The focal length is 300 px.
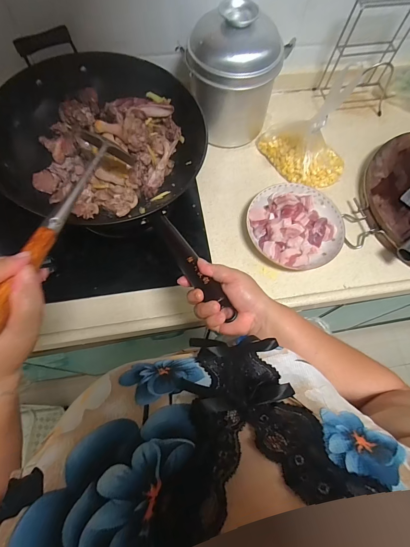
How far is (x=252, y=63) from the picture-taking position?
568 millimetres

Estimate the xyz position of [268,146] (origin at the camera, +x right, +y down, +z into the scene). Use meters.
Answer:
(0.151, -0.304, 0.716)

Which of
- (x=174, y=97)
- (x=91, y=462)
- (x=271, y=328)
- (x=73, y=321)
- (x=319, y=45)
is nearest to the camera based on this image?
(x=91, y=462)

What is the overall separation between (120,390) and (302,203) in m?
0.53

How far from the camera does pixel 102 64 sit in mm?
588

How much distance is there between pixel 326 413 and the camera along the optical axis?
0.23 meters

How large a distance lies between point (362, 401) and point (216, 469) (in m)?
0.22

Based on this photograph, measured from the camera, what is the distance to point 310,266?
0.61 meters

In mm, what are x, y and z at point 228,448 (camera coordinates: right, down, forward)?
(17, 122, 209)

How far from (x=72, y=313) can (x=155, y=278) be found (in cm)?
16.9

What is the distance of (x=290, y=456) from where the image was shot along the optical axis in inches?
8.19

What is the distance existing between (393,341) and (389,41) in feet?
4.48

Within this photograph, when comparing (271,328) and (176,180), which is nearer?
(271,328)

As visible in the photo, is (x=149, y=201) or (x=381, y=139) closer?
(x=149, y=201)

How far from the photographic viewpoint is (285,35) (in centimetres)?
71.4

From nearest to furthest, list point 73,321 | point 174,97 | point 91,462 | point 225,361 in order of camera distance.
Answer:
point 91,462, point 225,361, point 73,321, point 174,97

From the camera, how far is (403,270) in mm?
633

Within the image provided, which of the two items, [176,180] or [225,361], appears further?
[176,180]

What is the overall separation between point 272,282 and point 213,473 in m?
0.45

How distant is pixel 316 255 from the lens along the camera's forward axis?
2.050 feet

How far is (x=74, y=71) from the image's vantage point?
0.59 metres

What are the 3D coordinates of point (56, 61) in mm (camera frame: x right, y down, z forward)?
(-281, -401, 565)

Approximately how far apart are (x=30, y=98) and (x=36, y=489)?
2.046 ft
